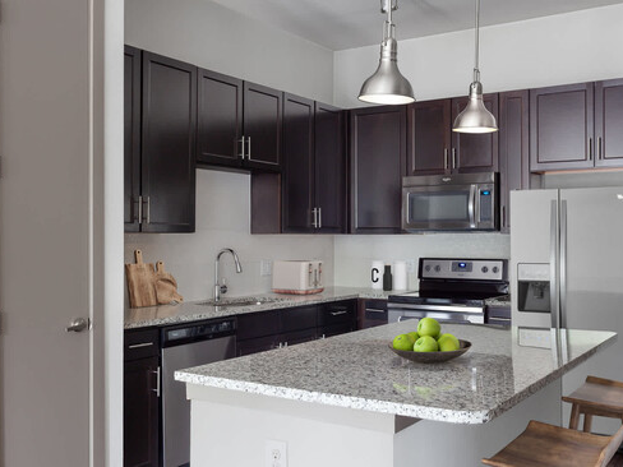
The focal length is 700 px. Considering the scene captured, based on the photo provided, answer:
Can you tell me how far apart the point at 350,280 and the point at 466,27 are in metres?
2.19

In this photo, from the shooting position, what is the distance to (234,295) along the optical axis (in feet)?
15.8

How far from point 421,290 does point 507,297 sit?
2.58 ft

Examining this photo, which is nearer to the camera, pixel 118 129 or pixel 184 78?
pixel 118 129

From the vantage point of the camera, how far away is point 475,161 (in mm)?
4842

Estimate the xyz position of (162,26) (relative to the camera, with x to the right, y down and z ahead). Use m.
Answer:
(-0.91, -1.26, 4.30)

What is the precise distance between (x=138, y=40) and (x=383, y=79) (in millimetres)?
2057

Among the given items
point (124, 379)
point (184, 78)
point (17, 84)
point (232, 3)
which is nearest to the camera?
point (17, 84)

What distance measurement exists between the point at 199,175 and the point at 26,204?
6.09ft

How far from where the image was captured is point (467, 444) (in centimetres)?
238

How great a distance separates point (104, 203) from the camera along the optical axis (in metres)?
3.05

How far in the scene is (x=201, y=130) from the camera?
4.05 meters

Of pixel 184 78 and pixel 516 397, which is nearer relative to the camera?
pixel 516 397

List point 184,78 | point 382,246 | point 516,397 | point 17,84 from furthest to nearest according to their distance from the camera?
1. point 382,246
2. point 184,78
3. point 17,84
4. point 516,397

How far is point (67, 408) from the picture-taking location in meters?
2.88

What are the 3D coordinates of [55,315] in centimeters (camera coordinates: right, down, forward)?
(-101, 33, 282)

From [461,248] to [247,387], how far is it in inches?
141

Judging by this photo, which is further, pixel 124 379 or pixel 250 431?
pixel 124 379

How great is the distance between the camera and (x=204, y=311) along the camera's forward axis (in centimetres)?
377

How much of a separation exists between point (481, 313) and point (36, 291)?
2.76m

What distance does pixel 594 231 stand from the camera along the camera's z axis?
3.97 m

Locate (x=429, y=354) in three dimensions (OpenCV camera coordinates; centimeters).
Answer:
(35, 36, 208)

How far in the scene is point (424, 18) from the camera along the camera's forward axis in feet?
16.3
